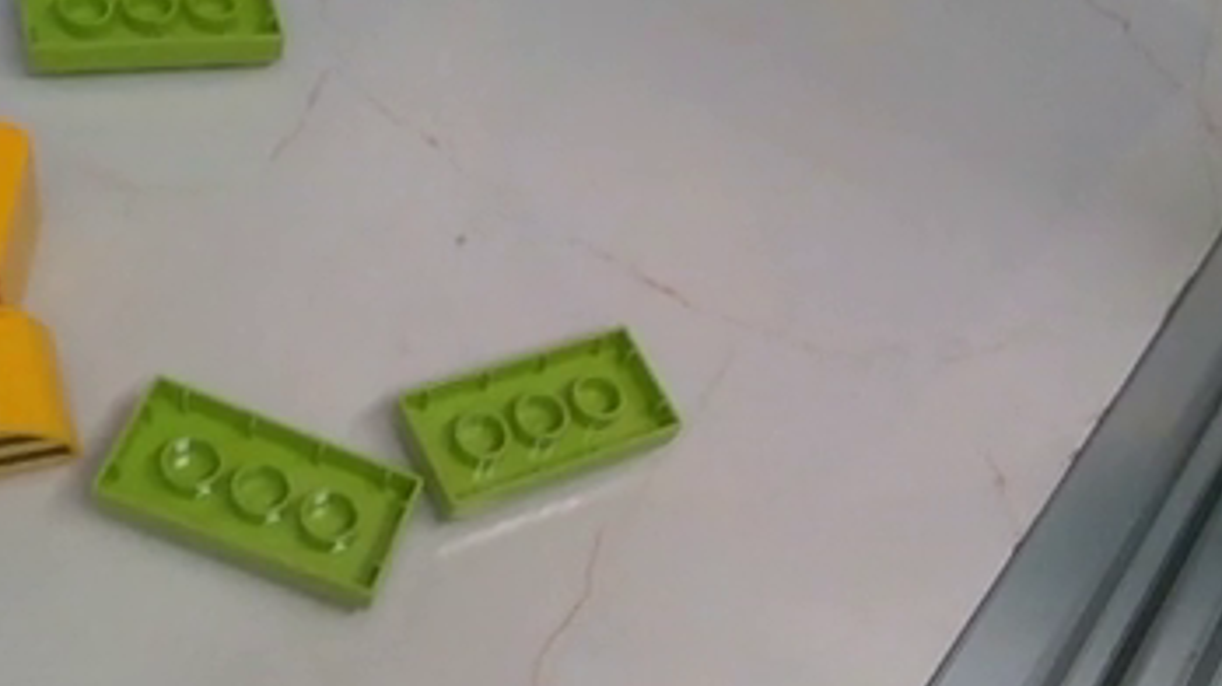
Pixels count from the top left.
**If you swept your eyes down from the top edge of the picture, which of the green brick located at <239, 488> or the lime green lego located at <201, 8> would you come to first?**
The lime green lego

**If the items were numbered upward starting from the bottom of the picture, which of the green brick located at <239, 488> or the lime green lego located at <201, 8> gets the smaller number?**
The green brick

